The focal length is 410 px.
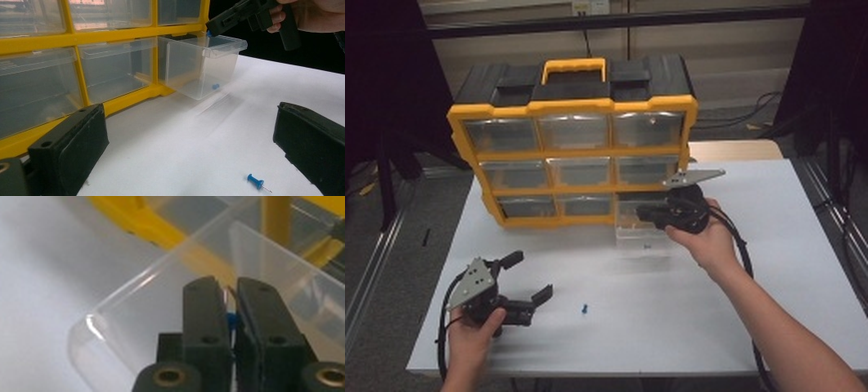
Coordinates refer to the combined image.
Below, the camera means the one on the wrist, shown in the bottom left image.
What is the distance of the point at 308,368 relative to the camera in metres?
0.071

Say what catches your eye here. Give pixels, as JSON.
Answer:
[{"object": "small blue pushpin", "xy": [229, 319]}]

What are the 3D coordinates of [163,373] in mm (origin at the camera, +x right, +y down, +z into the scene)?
(-2, 14, 72)

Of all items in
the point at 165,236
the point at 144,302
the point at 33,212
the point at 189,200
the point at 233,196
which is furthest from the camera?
the point at 33,212

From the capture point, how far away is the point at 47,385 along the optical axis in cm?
24.4

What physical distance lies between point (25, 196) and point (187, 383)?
0.345 meters

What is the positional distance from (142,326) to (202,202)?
0.332 feet

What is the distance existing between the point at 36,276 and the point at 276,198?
0.197 meters

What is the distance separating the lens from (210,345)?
0.246 ft

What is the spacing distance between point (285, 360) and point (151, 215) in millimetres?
227

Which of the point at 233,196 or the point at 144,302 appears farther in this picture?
the point at 233,196

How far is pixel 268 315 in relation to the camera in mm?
84

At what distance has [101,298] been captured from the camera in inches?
10.99

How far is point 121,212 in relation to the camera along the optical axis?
29.6 cm

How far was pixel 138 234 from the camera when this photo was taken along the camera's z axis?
295 millimetres

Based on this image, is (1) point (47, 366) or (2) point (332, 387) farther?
(1) point (47, 366)

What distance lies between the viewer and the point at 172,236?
27.1cm

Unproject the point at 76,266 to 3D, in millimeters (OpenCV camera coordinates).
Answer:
(-70, -20, 303)
